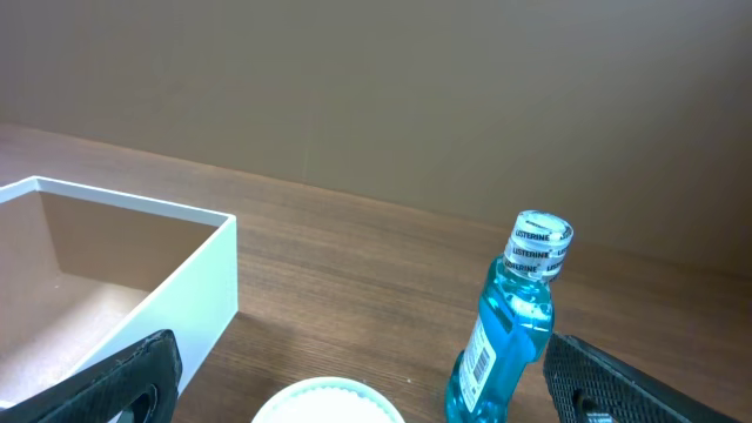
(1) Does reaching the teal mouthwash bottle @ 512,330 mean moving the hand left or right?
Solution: Right.
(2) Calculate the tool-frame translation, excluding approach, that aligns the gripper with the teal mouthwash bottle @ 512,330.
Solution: 8.0 cm right, then 8.2 cm down.
